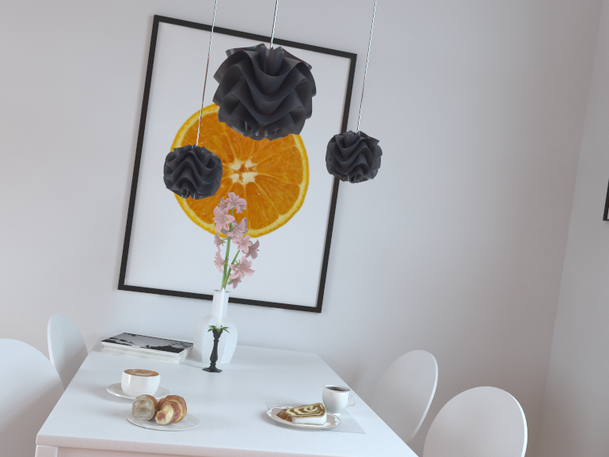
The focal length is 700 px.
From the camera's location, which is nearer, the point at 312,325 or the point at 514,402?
the point at 514,402

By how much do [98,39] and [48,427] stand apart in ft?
5.47

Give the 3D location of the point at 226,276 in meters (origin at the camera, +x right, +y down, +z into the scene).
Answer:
(-0.26, 0.16, 2.37)

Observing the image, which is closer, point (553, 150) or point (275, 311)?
point (275, 311)

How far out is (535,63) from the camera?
2990 millimetres

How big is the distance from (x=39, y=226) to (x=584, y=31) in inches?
94.0

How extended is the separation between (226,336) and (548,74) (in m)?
1.78

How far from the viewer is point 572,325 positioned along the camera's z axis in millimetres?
2900

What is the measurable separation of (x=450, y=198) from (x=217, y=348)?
1.24 meters

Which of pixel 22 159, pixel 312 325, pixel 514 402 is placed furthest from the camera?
pixel 312 325

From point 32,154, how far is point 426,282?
163 cm

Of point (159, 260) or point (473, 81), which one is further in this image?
point (473, 81)

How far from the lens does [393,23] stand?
288cm

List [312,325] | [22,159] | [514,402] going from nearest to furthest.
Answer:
[514,402]
[22,159]
[312,325]

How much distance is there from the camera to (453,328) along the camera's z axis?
9.67 feet

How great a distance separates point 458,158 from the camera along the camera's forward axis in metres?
2.94

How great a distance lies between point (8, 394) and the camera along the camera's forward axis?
1.81m

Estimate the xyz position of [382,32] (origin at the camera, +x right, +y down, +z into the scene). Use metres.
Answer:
(0.32, -0.80, 2.87)

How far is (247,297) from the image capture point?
2782 millimetres

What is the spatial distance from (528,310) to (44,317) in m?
1.98

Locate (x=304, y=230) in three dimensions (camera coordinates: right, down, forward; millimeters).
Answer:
(1, 10, 2818)

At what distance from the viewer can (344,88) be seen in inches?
112

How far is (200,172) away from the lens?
2.03 metres
